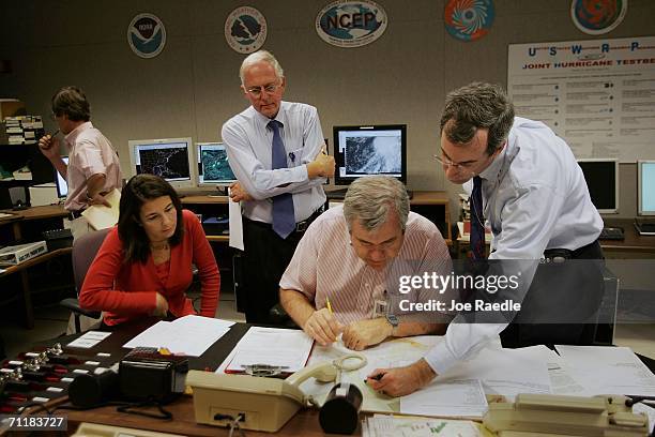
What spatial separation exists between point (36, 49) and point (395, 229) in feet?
14.2

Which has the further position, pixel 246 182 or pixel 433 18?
pixel 433 18

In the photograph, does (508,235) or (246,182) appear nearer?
(508,235)

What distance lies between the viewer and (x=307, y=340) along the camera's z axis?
4.52ft

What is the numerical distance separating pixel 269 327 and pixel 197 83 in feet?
10.1

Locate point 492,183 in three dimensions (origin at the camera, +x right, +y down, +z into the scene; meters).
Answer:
(0.43, -0.09, 1.29)

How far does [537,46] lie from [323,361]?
9.99ft

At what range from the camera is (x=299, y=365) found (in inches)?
48.2

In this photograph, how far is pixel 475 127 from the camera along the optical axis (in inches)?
44.9

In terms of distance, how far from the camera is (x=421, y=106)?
3719 mm

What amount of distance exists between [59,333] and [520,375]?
10.5ft

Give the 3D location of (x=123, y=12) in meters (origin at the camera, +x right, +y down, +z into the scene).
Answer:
(-1.68, -1.70, 4.11)

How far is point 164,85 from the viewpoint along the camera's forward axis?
415cm

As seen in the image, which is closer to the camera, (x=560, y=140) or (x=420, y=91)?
(x=560, y=140)

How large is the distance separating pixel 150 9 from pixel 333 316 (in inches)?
142

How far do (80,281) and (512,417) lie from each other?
1.85 metres

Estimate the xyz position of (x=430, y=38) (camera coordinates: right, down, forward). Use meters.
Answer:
(0.75, -1.30, 3.60)

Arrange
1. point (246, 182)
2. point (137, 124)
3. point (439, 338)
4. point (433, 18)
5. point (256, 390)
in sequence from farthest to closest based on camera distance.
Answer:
point (137, 124) → point (433, 18) → point (246, 182) → point (439, 338) → point (256, 390)

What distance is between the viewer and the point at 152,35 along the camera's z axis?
4086mm

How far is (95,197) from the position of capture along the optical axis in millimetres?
3016

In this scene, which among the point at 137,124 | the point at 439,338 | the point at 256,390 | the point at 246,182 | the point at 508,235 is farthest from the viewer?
the point at 137,124

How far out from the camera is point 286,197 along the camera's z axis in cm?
228

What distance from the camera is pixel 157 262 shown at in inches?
72.1
